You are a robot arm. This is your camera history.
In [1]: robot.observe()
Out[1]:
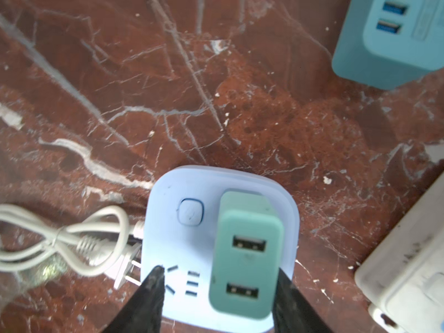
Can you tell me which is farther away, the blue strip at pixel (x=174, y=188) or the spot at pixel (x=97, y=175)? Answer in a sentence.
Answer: Between the blue strip at pixel (x=174, y=188) and the spot at pixel (x=97, y=175), the one lying at greater depth is the spot at pixel (x=97, y=175).
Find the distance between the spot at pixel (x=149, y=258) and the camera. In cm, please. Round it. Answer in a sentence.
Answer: In this image, the depth of the spot at pixel (x=149, y=258) is roughly 12 cm.
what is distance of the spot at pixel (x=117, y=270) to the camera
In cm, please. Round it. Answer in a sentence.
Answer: The z-distance from the camera to the spot at pixel (x=117, y=270) is 14 cm.
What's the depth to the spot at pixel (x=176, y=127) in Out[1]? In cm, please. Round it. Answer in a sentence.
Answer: From the lens, the spot at pixel (x=176, y=127) in Out[1] is about 15 cm away.
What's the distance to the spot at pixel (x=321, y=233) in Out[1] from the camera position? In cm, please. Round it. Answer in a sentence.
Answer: The spot at pixel (x=321, y=233) in Out[1] is at a depth of 15 cm.
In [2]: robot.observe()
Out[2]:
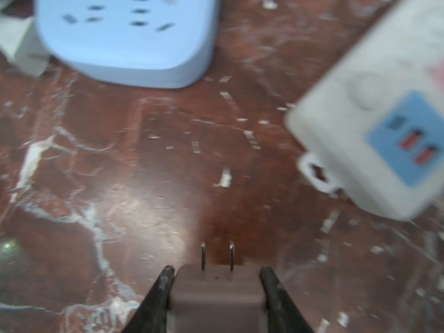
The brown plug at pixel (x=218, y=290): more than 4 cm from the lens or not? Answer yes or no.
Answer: Yes
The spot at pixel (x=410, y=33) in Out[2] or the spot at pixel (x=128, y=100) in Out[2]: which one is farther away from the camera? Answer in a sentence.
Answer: Between the spot at pixel (x=410, y=33) in Out[2] and the spot at pixel (x=128, y=100) in Out[2], the greater distance from the camera belongs to the spot at pixel (x=128, y=100) in Out[2].
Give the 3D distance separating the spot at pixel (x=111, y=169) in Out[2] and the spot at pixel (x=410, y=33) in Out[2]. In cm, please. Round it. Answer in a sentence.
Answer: Going straight from the spot at pixel (x=111, y=169) in Out[2] to the spot at pixel (x=410, y=33) in Out[2] covers 19 cm.
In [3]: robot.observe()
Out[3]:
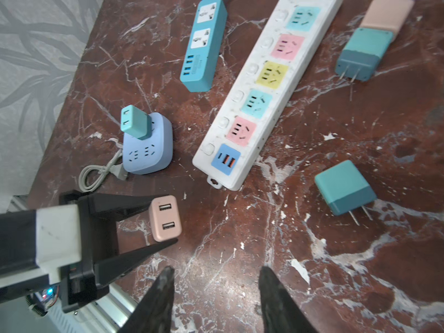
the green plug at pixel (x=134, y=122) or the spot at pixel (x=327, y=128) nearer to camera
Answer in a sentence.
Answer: Depth-wise, of the green plug at pixel (x=134, y=122) and the spot at pixel (x=327, y=128), the nearer is the spot at pixel (x=327, y=128).
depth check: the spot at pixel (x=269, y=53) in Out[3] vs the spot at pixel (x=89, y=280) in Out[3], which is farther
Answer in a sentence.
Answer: Given the spot at pixel (x=269, y=53) in Out[3] and the spot at pixel (x=89, y=280) in Out[3], the farther one from the lens is the spot at pixel (x=269, y=53) in Out[3].
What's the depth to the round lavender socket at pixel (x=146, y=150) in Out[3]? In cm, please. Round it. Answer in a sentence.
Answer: The round lavender socket at pixel (x=146, y=150) in Out[3] is at a depth of 33 cm.
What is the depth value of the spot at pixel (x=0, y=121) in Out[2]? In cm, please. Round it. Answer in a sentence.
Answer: Relative to the camera, the spot at pixel (x=0, y=121) in Out[2] sits at a depth of 13 cm.
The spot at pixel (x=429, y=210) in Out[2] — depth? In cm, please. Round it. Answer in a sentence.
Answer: The picture puts the spot at pixel (x=429, y=210) in Out[2] at a depth of 13 cm.
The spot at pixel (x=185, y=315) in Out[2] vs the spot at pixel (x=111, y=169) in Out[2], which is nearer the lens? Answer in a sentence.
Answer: Looking at the spot at pixel (x=185, y=315) in Out[2] and the spot at pixel (x=111, y=169) in Out[2], what sits nearer the lens is the spot at pixel (x=185, y=315) in Out[2].
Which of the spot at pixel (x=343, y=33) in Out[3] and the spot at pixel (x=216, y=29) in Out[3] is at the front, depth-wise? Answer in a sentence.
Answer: Looking at the spot at pixel (x=343, y=33) in Out[3] and the spot at pixel (x=216, y=29) in Out[3], what sits nearer the lens is the spot at pixel (x=343, y=33) in Out[3].
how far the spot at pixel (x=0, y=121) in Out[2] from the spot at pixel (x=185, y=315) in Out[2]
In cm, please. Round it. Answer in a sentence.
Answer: The distance from the spot at pixel (x=0, y=121) in Out[2] to the spot at pixel (x=185, y=315) in Out[2] is 18 cm.
